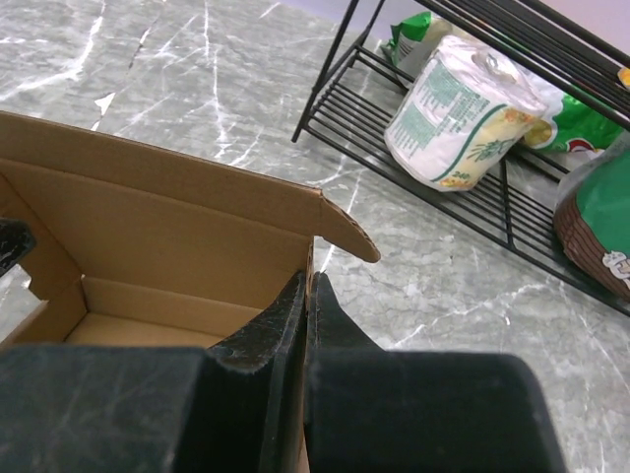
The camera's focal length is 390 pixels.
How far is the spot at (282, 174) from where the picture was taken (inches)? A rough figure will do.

13 in.

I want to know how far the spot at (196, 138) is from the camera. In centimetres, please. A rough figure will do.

31 cm.

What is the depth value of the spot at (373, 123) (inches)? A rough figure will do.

16 in.

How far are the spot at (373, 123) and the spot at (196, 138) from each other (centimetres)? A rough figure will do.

19 cm.

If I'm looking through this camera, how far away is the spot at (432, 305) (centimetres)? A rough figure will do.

29 cm.

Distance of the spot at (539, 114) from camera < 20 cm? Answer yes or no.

No.

